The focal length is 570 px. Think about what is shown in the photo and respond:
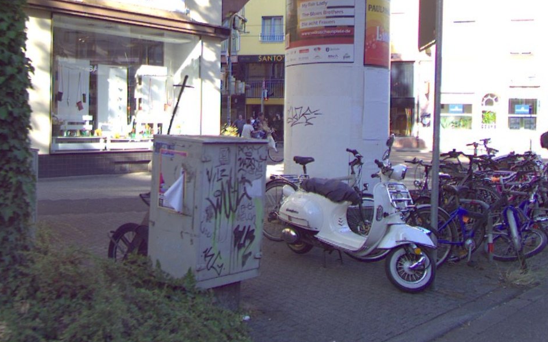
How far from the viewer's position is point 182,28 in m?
13.0

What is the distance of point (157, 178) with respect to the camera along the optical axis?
13.6 ft

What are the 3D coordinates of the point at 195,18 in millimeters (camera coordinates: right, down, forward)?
(-1879, -3530, 13486)

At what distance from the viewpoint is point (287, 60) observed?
26.0 ft

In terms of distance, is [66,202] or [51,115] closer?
[66,202]

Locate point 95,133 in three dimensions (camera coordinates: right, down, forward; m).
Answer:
(-3.75, -0.75, 11.68)

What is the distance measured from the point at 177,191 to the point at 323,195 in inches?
95.5

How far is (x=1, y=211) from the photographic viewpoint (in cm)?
575

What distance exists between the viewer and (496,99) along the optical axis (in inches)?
1445

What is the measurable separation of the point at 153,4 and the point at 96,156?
11.6 ft

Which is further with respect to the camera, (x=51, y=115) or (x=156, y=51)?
(x=156, y=51)

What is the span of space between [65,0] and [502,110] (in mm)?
30022

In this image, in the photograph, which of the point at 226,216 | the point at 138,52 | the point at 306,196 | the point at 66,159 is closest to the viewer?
the point at 306,196

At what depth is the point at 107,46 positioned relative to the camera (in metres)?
17.0

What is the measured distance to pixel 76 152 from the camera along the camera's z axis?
36.6ft

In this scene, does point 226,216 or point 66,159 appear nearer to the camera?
point 226,216

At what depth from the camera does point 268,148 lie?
4392 millimetres

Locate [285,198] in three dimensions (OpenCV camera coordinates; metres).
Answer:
(0.10, 0.29, 6.56)

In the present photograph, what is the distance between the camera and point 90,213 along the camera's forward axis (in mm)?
7616

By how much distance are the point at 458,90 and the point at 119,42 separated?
2421 cm

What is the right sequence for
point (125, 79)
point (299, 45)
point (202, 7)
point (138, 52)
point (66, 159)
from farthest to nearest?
point (138, 52) > point (125, 79) > point (202, 7) > point (66, 159) > point (299, 45)

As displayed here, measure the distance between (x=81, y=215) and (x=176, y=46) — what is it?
771 cm

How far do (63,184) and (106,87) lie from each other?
11.4 ft
